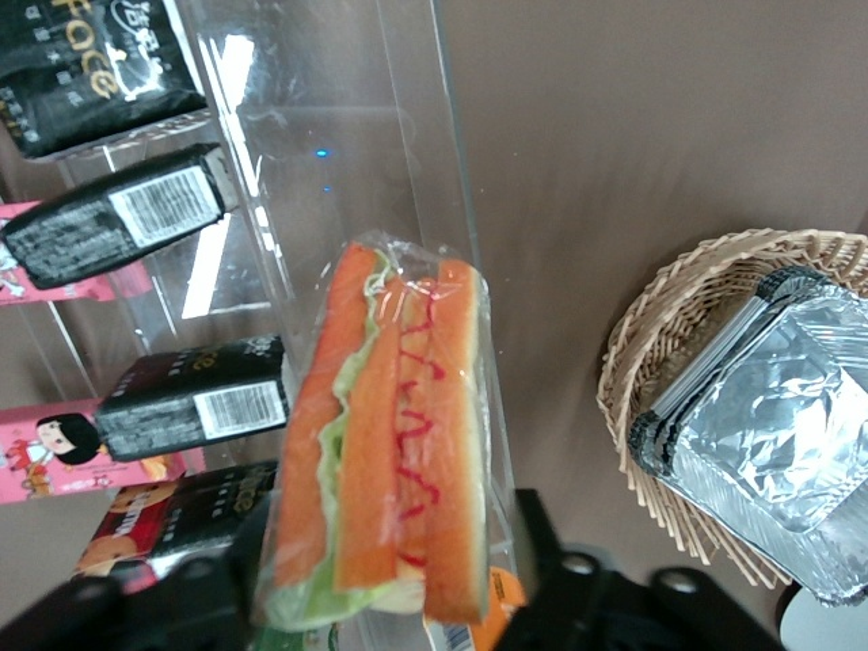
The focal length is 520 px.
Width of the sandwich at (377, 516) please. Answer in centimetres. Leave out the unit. 5.1
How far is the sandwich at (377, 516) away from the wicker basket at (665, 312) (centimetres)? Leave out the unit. 25.7
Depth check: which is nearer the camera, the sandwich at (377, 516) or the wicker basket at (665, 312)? sandwich
